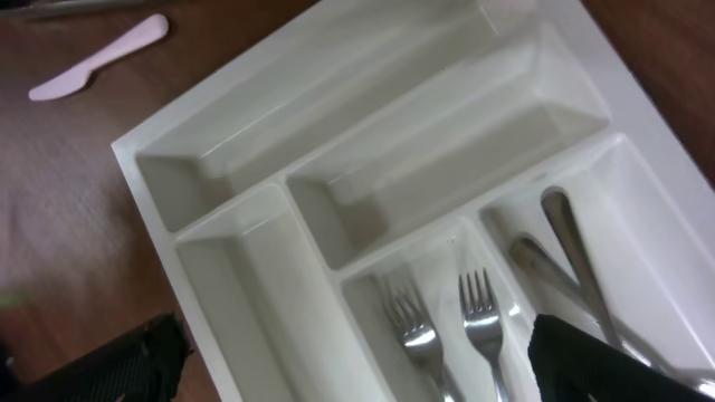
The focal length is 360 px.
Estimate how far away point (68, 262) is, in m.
0.35
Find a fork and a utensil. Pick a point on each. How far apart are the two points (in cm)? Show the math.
Fork: pixel (480, 317), depth ~ 26.4 cm
Utensil: pixel (150, 31), depth ~ 34.1 cm
Gap across the image ~ 37.7 cm
Depth gap = 34.1 - 26.4 = 7.7 cm
Distance = sqrt(gap across the image**2 + depth gap**2) = sqrt(37.7**2 + 7.7**2) = 38.5 cm
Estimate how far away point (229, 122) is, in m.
0.30
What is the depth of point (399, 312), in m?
0.28
